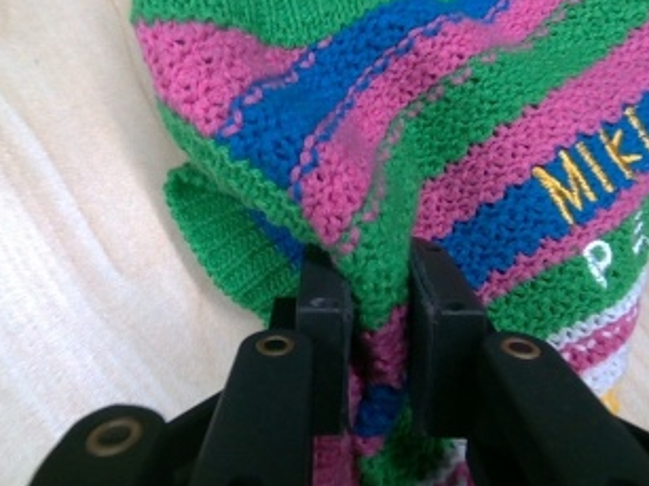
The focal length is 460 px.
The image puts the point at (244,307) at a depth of 9.5 cm.
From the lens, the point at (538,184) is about 8.6 cm away.
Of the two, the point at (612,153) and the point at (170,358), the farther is the point at (170,358).
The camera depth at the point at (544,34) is 9.8 cm.
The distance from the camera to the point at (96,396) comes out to 10.6 cm.
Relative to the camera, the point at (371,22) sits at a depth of 9.6 cm.
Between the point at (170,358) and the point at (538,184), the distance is 8.9 cm.
